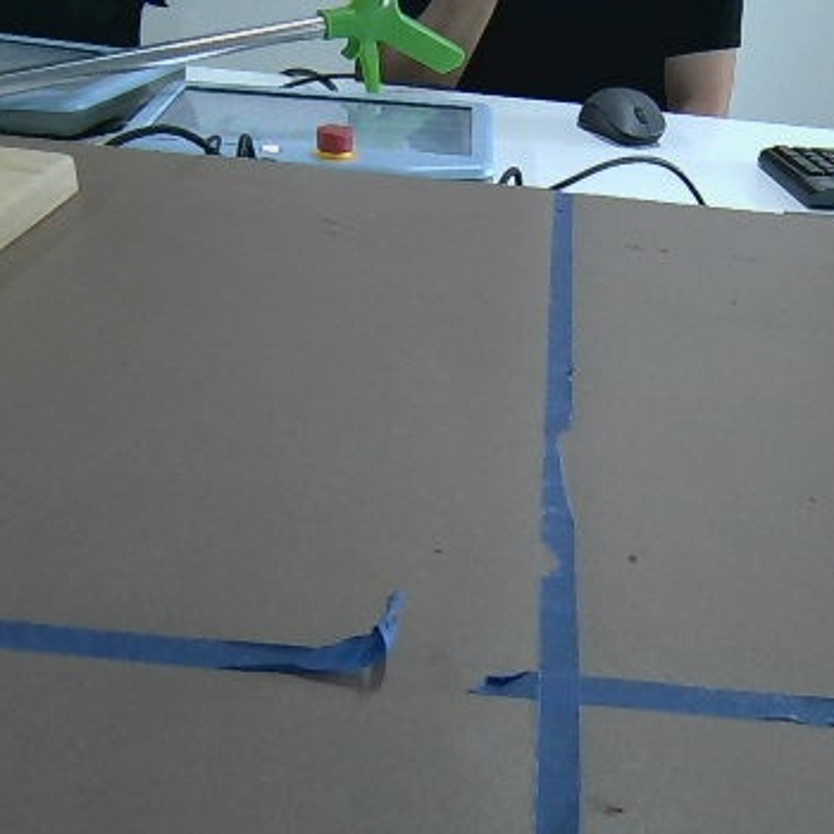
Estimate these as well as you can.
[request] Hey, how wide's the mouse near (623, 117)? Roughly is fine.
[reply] 8 cm.
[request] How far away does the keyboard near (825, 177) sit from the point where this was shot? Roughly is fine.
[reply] 98 cm.
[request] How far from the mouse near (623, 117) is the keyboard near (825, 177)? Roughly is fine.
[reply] 22 cm.
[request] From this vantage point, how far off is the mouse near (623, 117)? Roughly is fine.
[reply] 109 cm.
